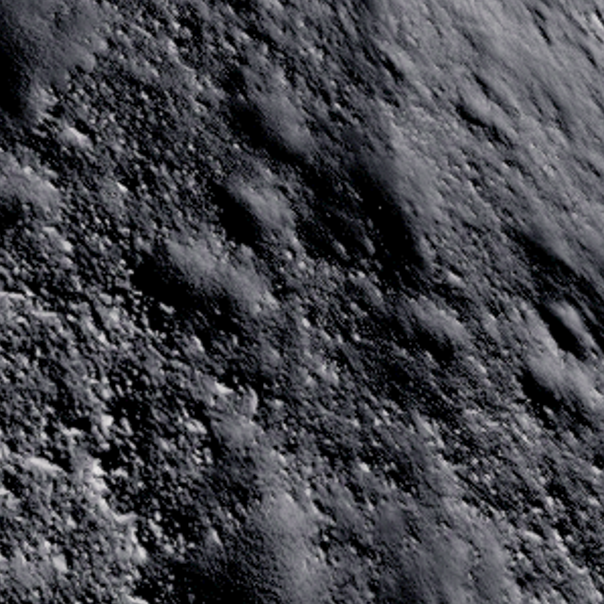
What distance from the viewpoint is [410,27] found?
9.32 metres

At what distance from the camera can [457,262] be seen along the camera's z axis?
7238 millimetres

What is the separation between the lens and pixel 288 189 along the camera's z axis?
630 centimetres

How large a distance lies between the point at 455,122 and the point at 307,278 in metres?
4.18

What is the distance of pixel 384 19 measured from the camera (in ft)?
29.6

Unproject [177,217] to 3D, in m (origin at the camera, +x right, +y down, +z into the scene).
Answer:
(-1.02, -0.73, 5.38)

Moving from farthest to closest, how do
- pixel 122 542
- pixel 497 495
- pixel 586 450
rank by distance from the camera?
pixel 586 450 → pixel 497 495 → pixel 122 542

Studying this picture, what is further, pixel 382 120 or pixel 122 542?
pixel 382 120

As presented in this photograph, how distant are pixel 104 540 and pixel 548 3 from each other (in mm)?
13270

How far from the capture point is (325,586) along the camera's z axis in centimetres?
472

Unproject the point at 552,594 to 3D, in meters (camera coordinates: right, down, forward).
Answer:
(2.11, 2.40, 5.74)

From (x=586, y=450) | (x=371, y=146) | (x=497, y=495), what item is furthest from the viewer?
(x=371, y=146)

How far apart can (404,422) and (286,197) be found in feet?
7.67

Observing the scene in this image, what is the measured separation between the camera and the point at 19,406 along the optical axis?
4.16 m

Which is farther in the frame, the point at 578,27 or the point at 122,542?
the point at 578,27

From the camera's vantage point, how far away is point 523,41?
11343mm

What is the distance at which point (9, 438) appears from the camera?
4058 mm

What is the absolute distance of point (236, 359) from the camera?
16.7 feet

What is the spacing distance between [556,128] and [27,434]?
9.28m

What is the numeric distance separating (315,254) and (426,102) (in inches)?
147

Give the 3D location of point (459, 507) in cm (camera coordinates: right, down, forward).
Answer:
(133, 168, 568)

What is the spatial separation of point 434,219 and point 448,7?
5.12 meters
